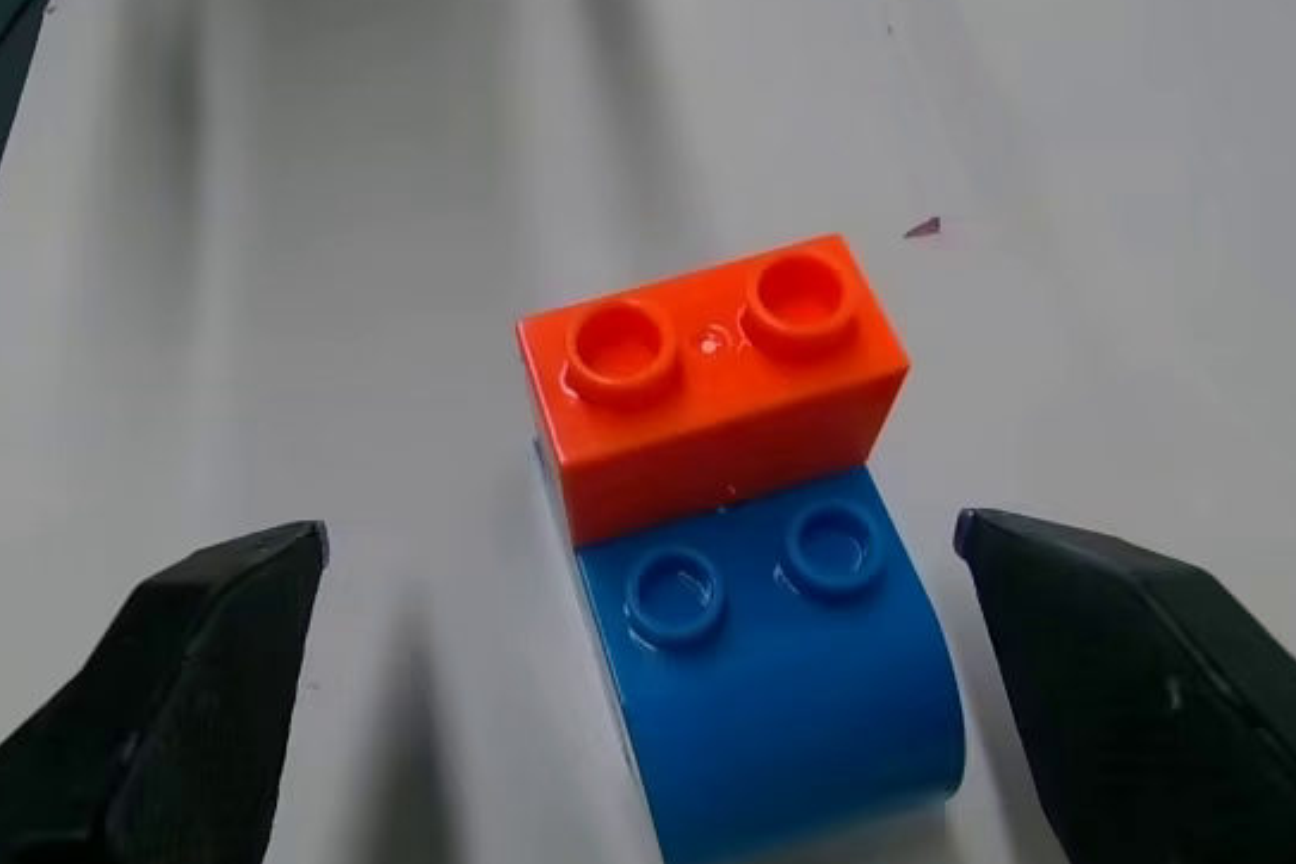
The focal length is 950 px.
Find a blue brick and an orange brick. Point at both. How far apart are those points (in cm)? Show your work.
Blue brick: at (772, 645), depth ≈ 9.3 cm
Orange brick: at (714, 387), depth ≈ 8.9 cm
Gap across the image ≈ 2.6 cm
Depth gap = 9.3 - 8.9 = 0.4 cm
Distance = sqrt(gap across the image^2 + depth gap^2) = sqrt(2.6^2 + 0.4^2) = 2.6 cm
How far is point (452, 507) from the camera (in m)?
0.137
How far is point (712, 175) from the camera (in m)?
0.163
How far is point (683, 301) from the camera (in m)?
0.094
